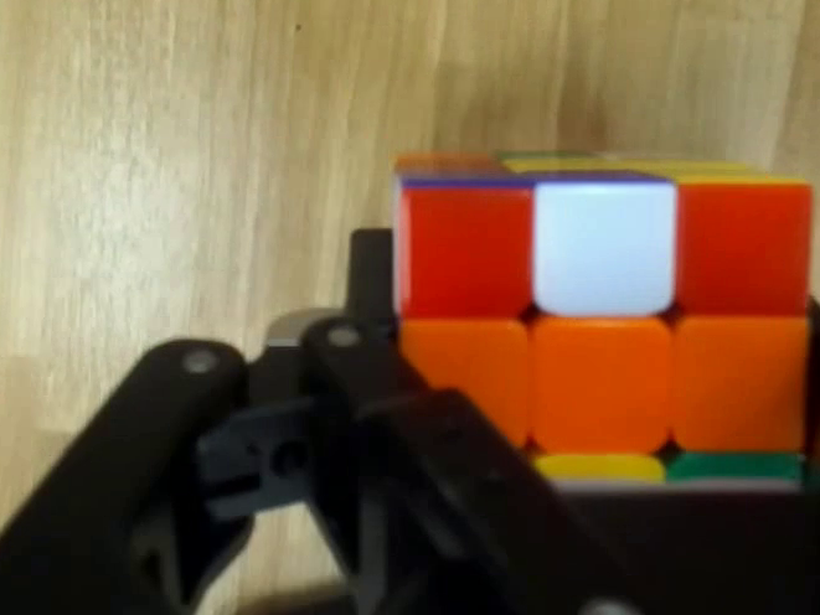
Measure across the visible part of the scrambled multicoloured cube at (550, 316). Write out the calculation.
True size ≈ 5.9 cm
Edge pixels: (399, 314), (807, 321)
Size in the image = √((807 − 399)² + (321 − 314)²) = 408 px
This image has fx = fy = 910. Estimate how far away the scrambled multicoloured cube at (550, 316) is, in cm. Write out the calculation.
Depth = focal length × true size ÷ size in the image = 910 × 5.9 ÷ 408 = 13.2 cm
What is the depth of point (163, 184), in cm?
20.9
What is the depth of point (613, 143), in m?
0.205
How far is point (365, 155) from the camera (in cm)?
20.6
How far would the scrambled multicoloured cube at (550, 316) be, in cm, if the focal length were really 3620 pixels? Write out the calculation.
Depth = focal length × true size ÷ size in the image = 3620 × 5.9 ÷ 408 = 52.3 cm
